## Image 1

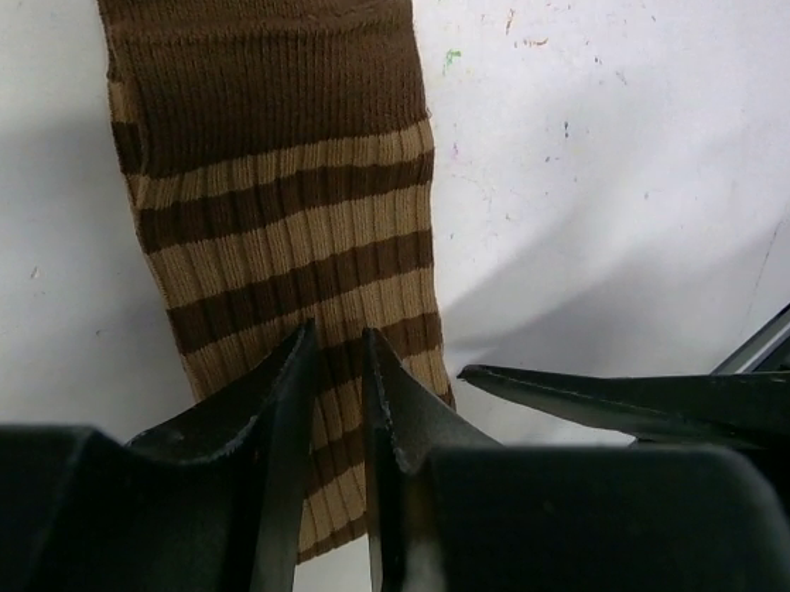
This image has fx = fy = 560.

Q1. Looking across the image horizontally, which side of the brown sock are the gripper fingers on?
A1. right

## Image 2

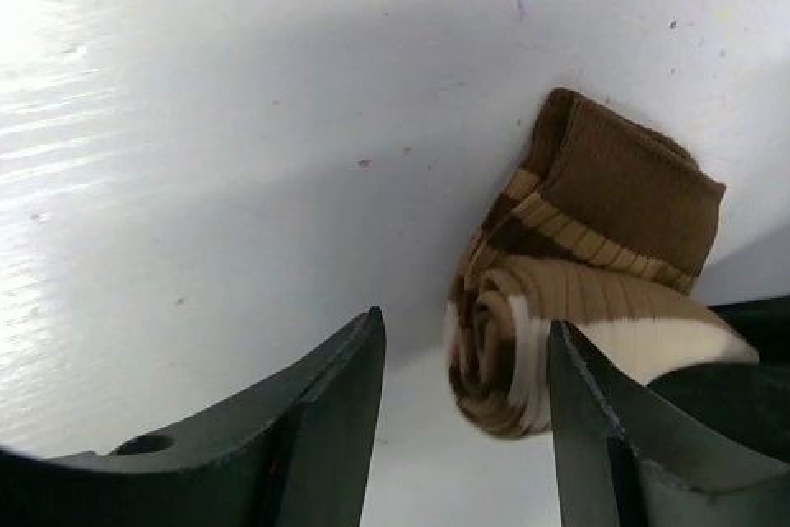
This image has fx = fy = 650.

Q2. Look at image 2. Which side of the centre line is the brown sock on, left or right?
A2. right

